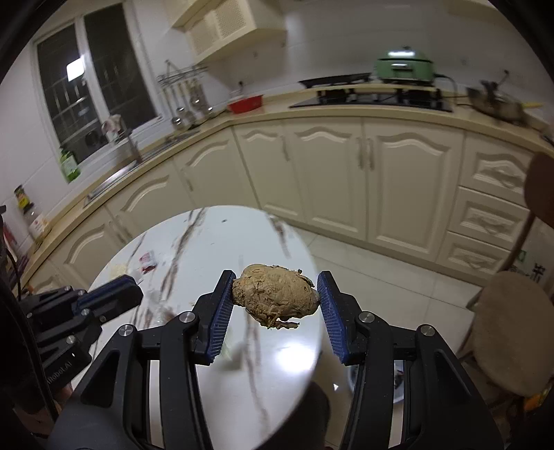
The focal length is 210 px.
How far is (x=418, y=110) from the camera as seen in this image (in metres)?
0.541

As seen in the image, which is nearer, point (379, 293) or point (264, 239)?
point (264, 239)

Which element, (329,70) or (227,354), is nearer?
(227,354)

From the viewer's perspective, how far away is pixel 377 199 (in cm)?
89.2

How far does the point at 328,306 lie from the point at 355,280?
3.410ft

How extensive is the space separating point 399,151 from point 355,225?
19.54 inches

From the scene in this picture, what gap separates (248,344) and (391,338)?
0.209 m

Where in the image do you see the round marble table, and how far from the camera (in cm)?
(207, 242), 40.8 cm

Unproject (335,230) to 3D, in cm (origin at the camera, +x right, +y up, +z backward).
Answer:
(35.0, -3.7, -121.1)

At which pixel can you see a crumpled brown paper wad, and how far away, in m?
[275,294], 0.100 m

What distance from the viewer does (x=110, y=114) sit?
3.606 feet

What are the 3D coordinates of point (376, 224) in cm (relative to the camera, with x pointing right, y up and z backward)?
(50.5, -0.6, -98.6)

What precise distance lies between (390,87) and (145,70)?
1673 mm

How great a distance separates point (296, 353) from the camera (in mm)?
205

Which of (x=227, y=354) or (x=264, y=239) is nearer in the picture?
(x=227, y=354)

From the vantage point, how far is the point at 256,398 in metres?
0.171

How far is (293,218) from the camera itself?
55.11 inches

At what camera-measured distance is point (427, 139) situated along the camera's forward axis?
0.572 metres

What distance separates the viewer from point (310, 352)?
7.93 inches
